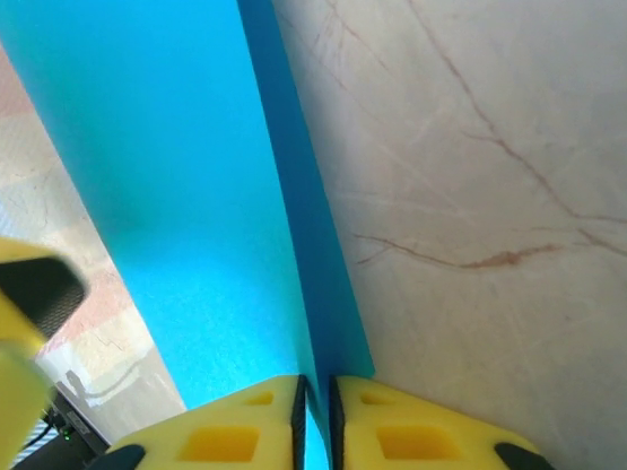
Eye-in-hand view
viewer distance to the spot at pixel (186, 272): 4.6 inches
estimated depth of the spot at pixel (130, 9): 3.2 inches
depth reading for the spot at pixel (242, 212): 3.5 inches
